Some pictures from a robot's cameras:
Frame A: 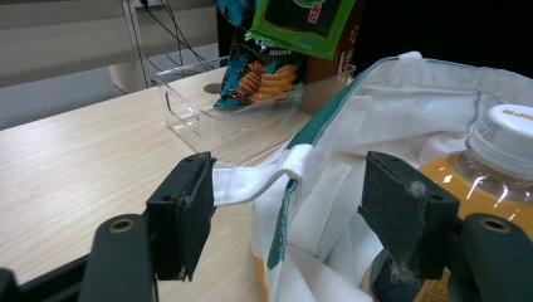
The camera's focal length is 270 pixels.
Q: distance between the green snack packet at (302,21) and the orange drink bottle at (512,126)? 25.3 cm.
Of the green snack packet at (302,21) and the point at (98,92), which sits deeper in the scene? The point at (98,92).
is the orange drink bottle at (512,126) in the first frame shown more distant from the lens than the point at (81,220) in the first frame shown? Nope.
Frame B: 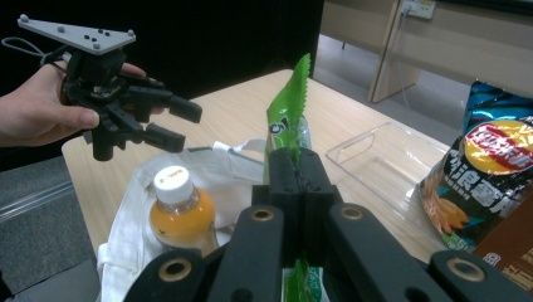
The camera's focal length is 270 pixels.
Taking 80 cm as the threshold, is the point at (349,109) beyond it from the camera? Nope.
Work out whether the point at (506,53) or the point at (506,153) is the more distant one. The point at (506,53).
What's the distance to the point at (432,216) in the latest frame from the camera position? 35.1 cm.
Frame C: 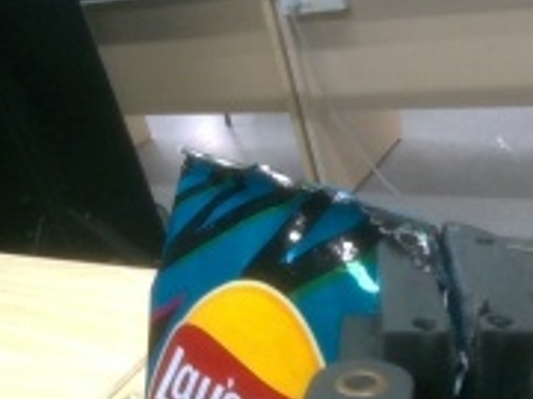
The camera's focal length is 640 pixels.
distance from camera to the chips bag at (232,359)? 13.7 cm.
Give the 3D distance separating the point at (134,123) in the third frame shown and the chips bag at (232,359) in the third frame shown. 280.3 cm.
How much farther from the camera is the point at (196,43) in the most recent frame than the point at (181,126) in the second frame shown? 124.2 cm.
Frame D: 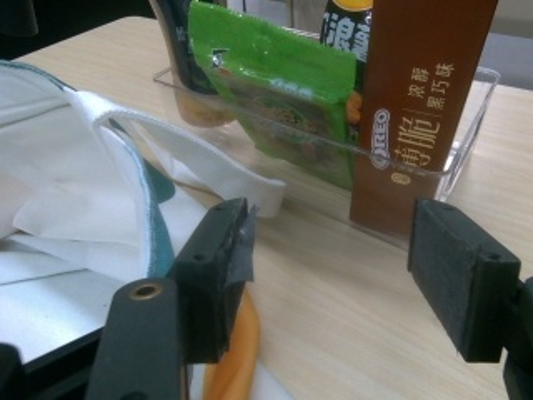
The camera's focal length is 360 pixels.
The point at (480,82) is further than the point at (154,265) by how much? 20.4 cm.
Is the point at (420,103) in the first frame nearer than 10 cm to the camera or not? Nope.
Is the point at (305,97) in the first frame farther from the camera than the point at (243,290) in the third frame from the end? Yep.
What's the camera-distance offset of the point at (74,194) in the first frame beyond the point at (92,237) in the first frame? 4.0 cm.
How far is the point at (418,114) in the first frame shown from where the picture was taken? 27.7 cm.
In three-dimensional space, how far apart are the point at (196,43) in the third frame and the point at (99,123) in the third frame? 46.1 cm.
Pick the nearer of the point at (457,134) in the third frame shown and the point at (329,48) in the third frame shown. The point at (329,48) in the third frame shown.
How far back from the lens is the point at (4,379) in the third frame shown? 48.5 cm.
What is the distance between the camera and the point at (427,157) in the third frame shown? 209.4 cm.
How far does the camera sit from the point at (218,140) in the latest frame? 33.1 cm.
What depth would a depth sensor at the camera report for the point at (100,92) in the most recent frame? 48.8 cm.
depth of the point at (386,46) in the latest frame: 17.5 cm.
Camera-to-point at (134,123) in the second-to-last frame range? 286.6 cm.
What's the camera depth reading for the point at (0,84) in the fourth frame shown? 19.8 cm.
